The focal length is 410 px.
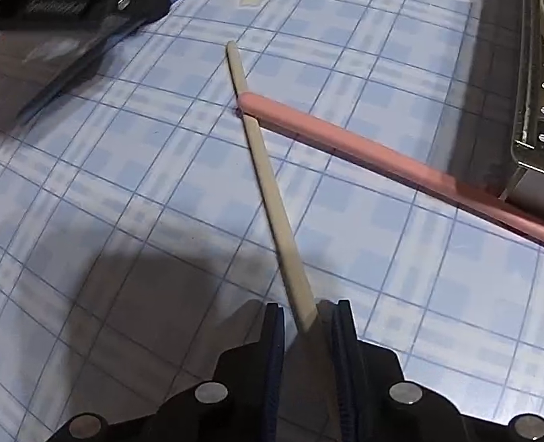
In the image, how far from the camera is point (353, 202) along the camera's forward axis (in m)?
0.146

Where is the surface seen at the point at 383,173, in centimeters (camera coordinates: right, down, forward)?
(4.1, -1.7, 14.9)

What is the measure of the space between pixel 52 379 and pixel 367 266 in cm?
12.7

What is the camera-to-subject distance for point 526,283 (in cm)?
12.3

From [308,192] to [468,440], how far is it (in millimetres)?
105

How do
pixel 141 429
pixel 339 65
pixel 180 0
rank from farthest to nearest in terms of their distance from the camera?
pixel 180 0 > pixel 339 65 > pixel 141 429

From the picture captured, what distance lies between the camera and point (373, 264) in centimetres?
13.6

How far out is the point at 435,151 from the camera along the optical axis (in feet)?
0.489

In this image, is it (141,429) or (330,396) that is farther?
(330,396)

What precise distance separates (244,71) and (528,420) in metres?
0.171

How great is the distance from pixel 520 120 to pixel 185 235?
120 mm

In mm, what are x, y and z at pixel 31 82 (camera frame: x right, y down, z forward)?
(-145, -80, 207)

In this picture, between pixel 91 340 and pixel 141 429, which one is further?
pixel 91 340

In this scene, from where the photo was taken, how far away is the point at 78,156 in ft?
0.577

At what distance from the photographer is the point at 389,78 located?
16.6 cm

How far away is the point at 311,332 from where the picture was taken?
130 millimetres

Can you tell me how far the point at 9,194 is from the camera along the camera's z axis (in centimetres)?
17.5
